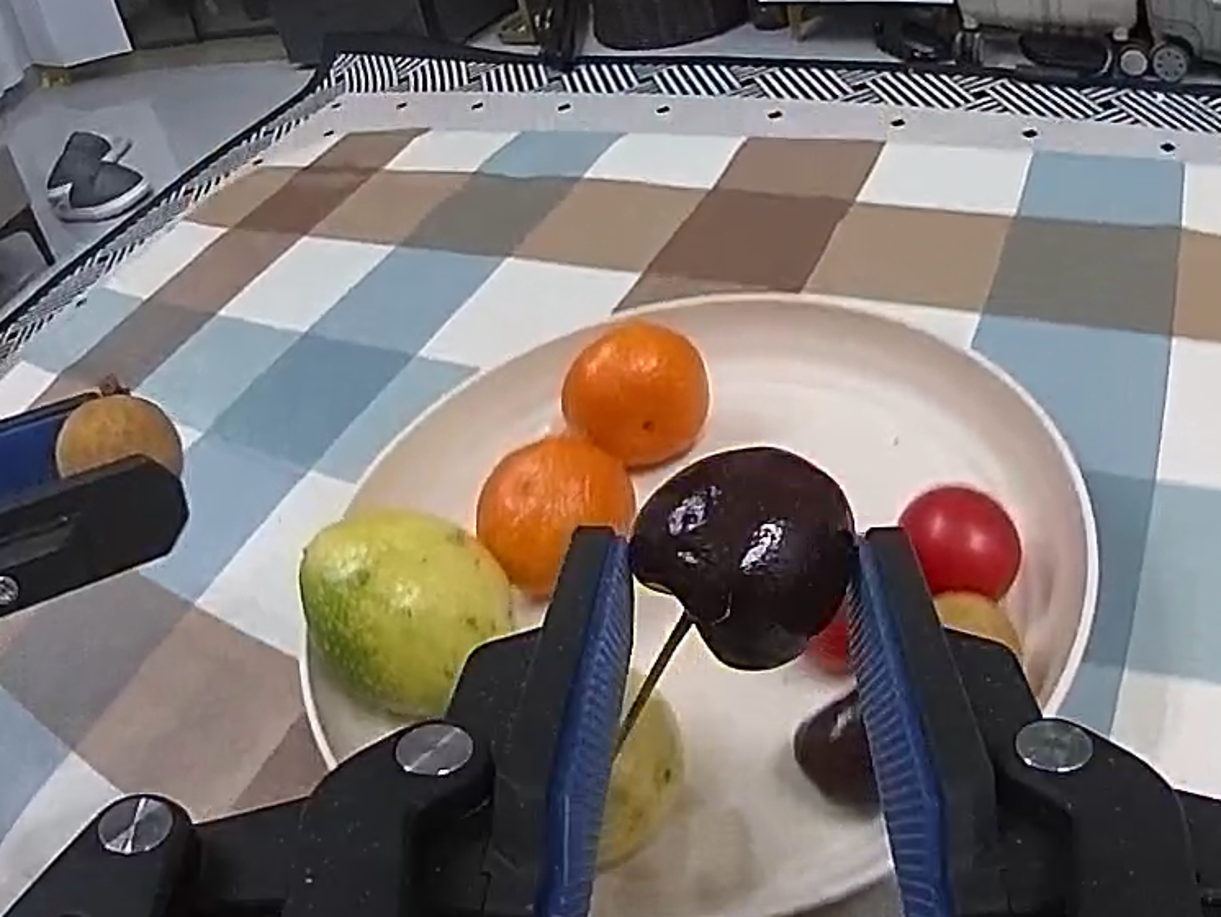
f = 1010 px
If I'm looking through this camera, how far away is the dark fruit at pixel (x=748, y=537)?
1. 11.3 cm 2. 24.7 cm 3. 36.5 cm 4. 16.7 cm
1
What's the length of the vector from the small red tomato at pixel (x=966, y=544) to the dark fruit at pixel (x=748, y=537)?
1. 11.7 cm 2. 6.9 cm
1
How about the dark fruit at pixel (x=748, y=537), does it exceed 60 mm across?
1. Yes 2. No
2
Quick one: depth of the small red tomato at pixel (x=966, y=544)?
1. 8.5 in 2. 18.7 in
1
